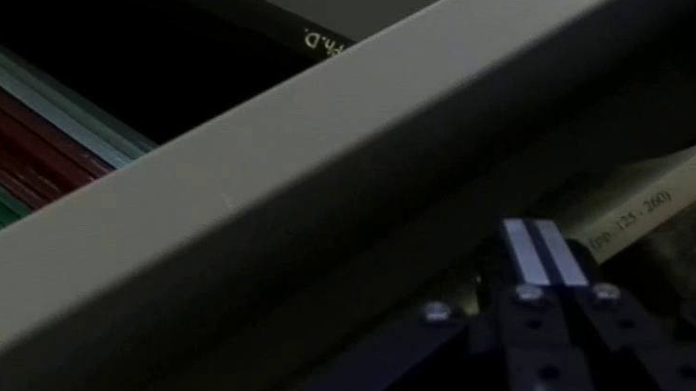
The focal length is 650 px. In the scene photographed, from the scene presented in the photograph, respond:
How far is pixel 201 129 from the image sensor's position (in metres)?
0.160

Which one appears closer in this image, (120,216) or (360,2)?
(120,216)

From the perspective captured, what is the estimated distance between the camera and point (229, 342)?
0.441 meters

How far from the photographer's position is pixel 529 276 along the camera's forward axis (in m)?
0.132

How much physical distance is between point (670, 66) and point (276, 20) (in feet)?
1.291

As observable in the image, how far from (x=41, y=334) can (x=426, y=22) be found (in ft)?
0.393

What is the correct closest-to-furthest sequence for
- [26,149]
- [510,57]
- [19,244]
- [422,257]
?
[19,244], [510,57], [26,149], [422,257]

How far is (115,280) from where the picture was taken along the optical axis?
0.492 ft

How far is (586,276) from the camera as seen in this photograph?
0.134 metres

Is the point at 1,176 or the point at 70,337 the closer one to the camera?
the point at 70,337

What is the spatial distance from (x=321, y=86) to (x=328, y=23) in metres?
0.353

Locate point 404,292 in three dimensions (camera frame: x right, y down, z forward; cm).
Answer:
(4.1, 6.9, 46.1)

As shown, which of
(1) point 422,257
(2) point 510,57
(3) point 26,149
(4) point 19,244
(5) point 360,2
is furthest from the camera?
(5) point 360,2

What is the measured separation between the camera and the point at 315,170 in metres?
0.161

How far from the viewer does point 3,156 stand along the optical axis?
28.1 centimetres

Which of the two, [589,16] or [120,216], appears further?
[589,16]

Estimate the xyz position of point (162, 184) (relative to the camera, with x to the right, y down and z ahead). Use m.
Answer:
(-0.043, -0.003, 0.156)

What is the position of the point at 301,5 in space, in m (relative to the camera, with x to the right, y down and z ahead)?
(-0.035, -0.148, 0.505)

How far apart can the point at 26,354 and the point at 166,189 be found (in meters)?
0.049

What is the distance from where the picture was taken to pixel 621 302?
120 millimetres

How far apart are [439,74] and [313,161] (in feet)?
0.135

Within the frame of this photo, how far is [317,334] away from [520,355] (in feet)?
1.182

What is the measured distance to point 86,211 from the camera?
0.500 ft
